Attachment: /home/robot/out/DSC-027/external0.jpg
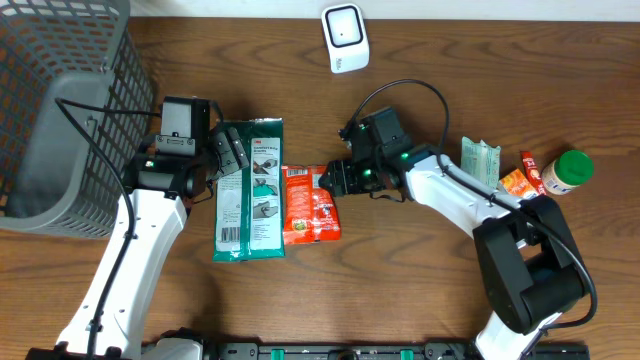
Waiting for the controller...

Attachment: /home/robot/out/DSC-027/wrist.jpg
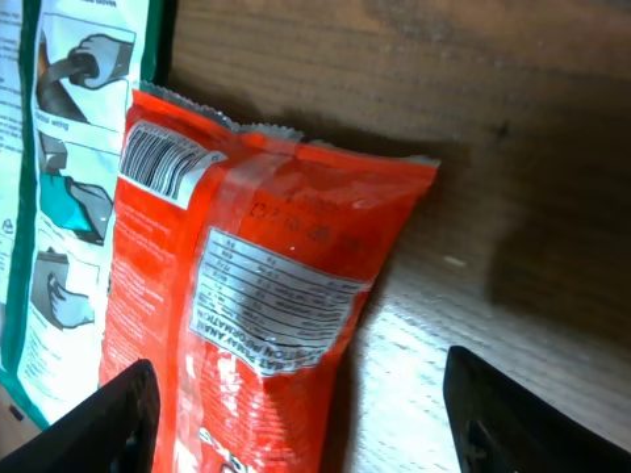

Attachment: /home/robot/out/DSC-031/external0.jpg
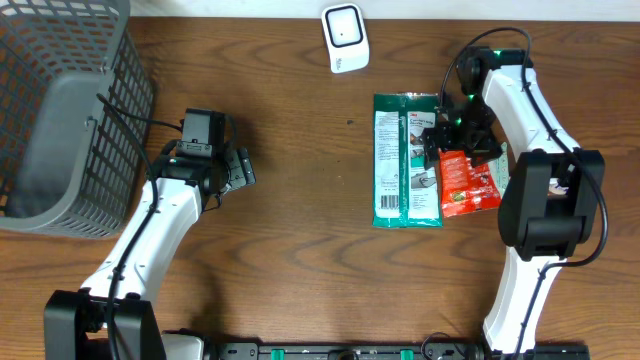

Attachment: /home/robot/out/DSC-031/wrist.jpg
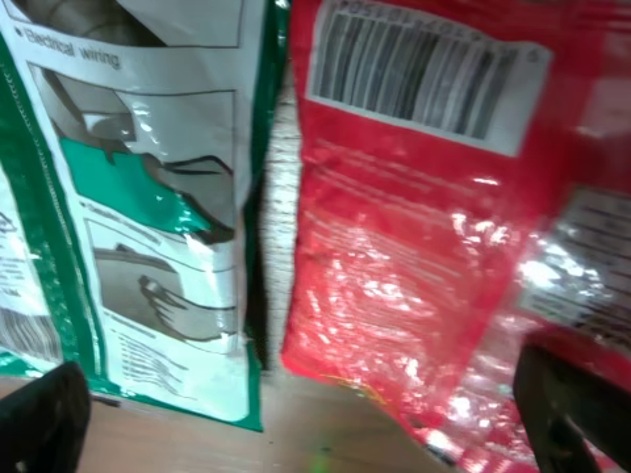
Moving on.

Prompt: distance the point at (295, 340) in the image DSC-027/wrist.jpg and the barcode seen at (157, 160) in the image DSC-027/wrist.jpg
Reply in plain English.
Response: Straight-line distance, the point at (295, 340) in the image DSC-027/wrist.jpg to the barcode seen at (157, 160) in the image DSC-027/wrist.jpg: 6.9 cm.

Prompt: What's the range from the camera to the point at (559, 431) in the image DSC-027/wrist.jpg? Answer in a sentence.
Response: The point at (559, 431) in the image DSC-027/wrist.jpg sits 6.3 cm from the camera.

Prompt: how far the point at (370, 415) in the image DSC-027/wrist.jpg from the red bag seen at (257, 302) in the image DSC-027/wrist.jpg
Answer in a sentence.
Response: Measured point to point, the point at (370, 415) in the image DSC-027/wrist.jpg and the red bag seen at (257, 302) in the image DSC-027/wrist.jpg are 5.8 cm apart.

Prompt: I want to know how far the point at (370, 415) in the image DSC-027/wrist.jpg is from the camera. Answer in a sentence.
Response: The point at (370, 415) in the image DSC-027/wrist.jpg appears at a camera distance of 13.6 cm.

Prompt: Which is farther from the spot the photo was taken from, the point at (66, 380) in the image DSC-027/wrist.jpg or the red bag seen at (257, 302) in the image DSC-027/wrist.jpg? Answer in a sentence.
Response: In terms of distance to the camera, between the point at (66, 380) in the image DSC-027/wrist.jpg and the red bag seen at (257, 302) in the image DSC-027/wrist.jpg the larger belongs to the point at (66, 380) in the image DSC-027/wrist.jpg.

